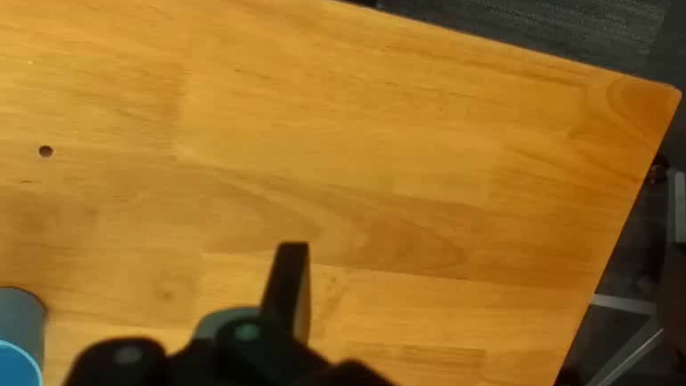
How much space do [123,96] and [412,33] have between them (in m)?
0.217

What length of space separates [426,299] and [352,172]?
15.1 centimetres

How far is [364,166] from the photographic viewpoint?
0.536 meters

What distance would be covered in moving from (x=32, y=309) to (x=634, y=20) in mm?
1330

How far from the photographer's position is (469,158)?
55.2 centimetres

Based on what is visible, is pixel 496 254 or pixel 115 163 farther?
pixel 496 254

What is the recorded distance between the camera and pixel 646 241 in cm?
161.1

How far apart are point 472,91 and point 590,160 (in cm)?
13.8

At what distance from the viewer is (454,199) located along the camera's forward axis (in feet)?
1.856

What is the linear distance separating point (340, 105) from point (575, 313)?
0.332m

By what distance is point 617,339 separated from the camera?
1705mm

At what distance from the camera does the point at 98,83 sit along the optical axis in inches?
18.44

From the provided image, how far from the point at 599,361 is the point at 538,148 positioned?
53.51 inches

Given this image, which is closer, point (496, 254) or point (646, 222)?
point (496, 254)

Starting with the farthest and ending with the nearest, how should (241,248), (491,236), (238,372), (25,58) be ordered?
(491,236) → (241,248) → (25,58) → (238,372)

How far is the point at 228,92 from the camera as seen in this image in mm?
489

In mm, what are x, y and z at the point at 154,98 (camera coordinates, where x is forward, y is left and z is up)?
(480, 136, 68)

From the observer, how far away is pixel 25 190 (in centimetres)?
48.9

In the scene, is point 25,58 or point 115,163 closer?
point 25,58

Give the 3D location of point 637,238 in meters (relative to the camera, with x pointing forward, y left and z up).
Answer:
(1.599, -0.733, -0.112)

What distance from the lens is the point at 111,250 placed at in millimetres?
521

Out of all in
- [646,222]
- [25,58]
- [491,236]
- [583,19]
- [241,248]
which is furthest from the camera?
[646,222]

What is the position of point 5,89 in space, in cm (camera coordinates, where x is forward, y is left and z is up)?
(45.8, 22.9, 7.0)
